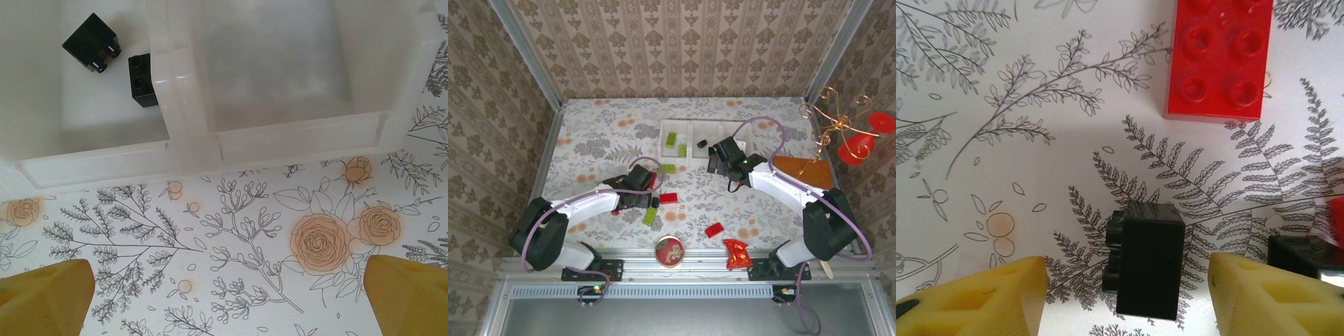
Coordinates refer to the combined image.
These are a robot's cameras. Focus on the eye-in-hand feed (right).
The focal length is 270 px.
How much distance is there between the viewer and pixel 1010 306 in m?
0.067

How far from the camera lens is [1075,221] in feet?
0.384

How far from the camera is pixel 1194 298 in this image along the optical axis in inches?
4.53

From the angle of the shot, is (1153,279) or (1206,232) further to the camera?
(1206,232)

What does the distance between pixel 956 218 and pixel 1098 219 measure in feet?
0.210

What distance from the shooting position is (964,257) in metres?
0.122

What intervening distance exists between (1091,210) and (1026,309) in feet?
0.155

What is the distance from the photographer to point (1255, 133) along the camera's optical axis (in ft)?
0.361

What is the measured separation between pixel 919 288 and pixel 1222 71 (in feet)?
0.518

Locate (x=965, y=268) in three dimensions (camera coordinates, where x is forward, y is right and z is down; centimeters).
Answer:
(12.2, -7.1, 4.6)

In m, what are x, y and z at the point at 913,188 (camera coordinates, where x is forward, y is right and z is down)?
(0.122, -0.094, 0.009)

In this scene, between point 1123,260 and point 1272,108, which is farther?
point 1272,108

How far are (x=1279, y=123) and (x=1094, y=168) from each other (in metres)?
0.078

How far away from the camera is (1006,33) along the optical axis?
0.115m

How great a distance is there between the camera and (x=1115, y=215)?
0.109 m

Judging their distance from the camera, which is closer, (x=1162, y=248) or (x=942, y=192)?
(x=1162, y=248)

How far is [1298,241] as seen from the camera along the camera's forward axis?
0.103m
